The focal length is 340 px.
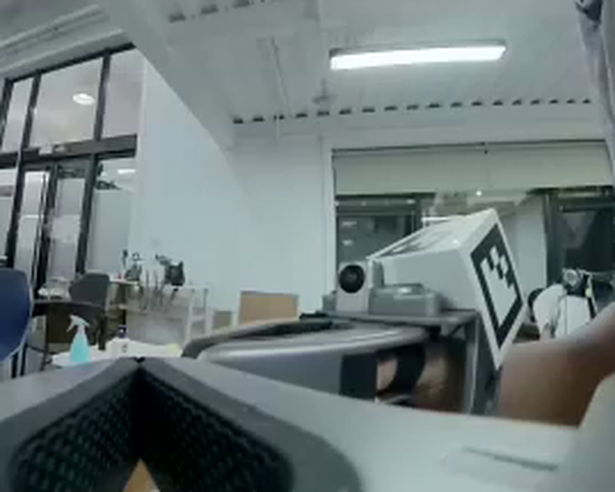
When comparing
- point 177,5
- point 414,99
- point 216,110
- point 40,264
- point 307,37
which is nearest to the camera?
point 177,5

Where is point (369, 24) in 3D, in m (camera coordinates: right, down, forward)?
(0.478, -1.307, 2.010)

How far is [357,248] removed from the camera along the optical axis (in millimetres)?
4023

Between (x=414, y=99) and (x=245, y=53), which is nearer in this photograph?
(x=245, y=53)

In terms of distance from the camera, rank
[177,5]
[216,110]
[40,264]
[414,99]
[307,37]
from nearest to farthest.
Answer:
[177,5]
[307,37]
[216,110]
[414,99]
[40,264]

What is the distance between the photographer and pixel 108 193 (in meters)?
4.226

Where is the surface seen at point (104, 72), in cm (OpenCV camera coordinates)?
(-298.5, -277.8, 431.5)

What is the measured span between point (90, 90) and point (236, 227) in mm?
3425

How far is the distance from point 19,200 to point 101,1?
4.680 metres

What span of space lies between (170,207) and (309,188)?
1.623 m

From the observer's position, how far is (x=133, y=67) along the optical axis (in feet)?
14.185

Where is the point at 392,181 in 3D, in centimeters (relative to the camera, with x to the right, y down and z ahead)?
(95.3, -68.2, 408.8)

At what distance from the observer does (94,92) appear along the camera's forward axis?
4331mm

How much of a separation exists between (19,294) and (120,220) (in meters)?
3.071

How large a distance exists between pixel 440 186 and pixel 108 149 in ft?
13.960

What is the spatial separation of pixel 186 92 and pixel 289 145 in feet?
5.159

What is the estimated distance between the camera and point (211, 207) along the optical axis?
3.874 meters

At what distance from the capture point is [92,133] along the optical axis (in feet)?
13.999

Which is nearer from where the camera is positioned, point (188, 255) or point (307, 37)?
point (307, 37)

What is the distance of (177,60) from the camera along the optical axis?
2.082 meters

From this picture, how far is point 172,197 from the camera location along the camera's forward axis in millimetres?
3869

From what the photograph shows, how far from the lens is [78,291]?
2.580 metres

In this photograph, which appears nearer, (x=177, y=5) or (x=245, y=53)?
(x=177, y=5)
